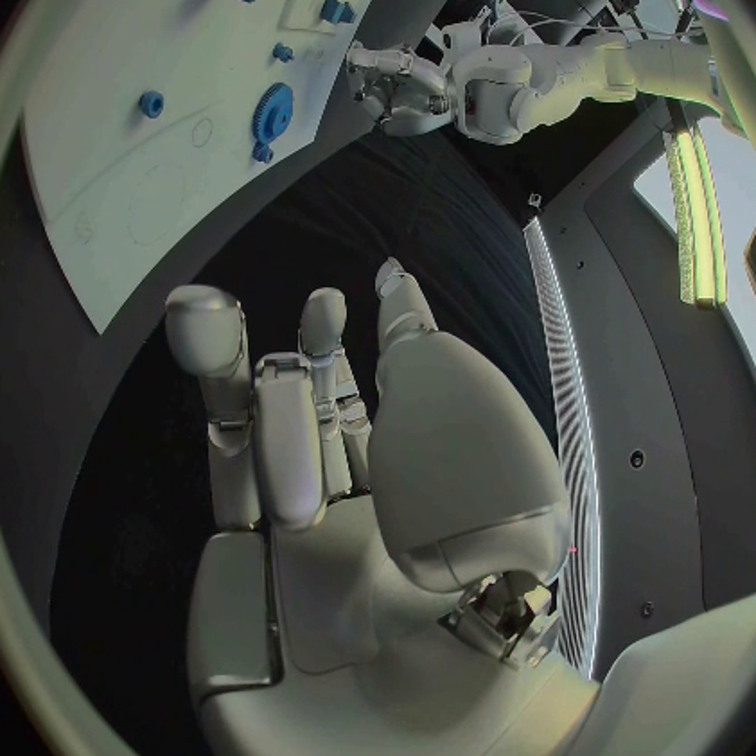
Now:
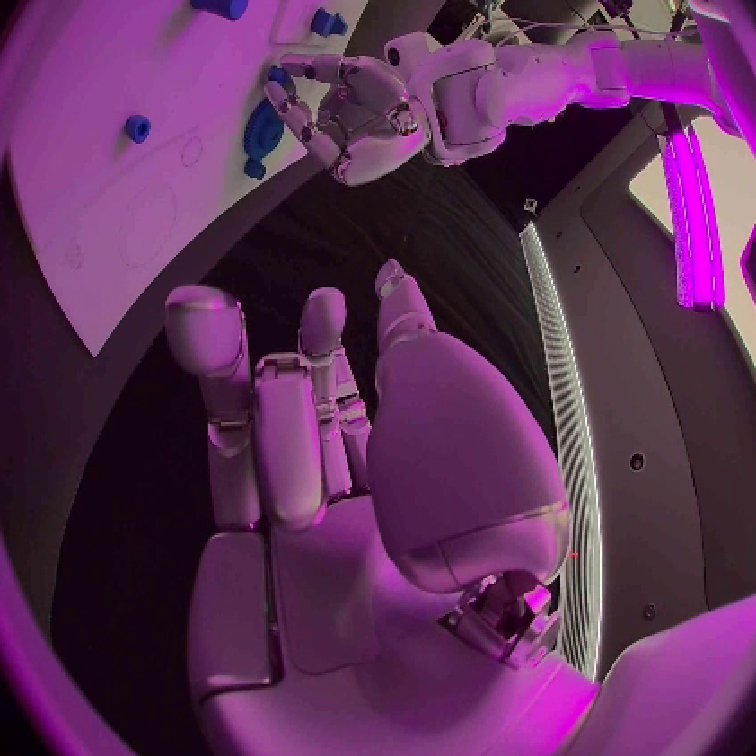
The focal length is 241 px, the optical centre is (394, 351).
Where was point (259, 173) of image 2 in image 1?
[267, 157]
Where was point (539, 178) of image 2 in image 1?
[544, 172]
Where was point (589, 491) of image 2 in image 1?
[590, 487]
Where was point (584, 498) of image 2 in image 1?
[584, 494]
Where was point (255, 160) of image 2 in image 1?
[264, 144]
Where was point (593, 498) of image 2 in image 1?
[593, 494]
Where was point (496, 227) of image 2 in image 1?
[500, 221]
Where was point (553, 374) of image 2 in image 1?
[555, 369]
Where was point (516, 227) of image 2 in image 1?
[520, 221]
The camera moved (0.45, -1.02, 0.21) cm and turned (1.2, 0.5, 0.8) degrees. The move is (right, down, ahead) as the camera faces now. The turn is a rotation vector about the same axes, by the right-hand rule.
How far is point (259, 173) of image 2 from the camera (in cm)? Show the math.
Same point in image 1: (267, 157)
Lens distortion: too large to triangulate
Depth by eye ≈ 23.0 cm
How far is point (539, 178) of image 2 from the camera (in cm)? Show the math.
Same point in image 1: (544, 172)
Lens distortion: too large to triangulate
Depth by eye ≈ 230.8 cm
